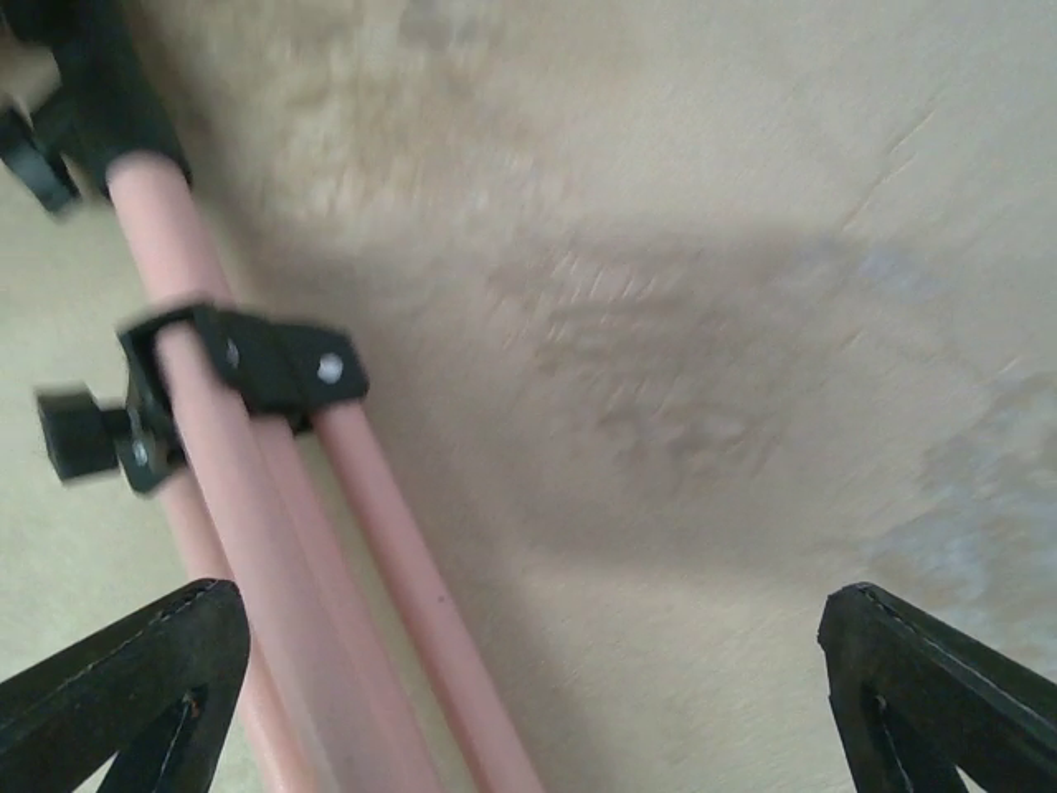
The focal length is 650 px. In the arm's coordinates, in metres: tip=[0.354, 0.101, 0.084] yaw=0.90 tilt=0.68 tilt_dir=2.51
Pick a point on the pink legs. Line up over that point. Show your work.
Pink legs: at (248, 529)
Spot straight below the gripper: (545, 583)
Error right in the image ≈ -0.055 m
Error up in the image ≈ 0.013 m
Image right, in the arm's axes = (cos(yaw), sin(yaw)) = (cos(0.90), sin(0.90)) = (0.622, 0.783)
Image up, in the arm's axes = (-sin(yaw), cos(yaw)) = (-0.783, 0.622)
Move = error right · image right + error up · image up = -0.055 · (0.622, 0.783) + 0.013 · (-0.783, 0.622) = (-0.044, -0.035) m
Target = tip + move = (0.354, 0.101) + (-0.044, -0.035) = (0.310, 0.066) m
Length of the move = √((-0.044)² + (-0.035)²) = 0.056 m
Already lined up (within 0.02 m)? 0.056 ≥ 0.02, so no
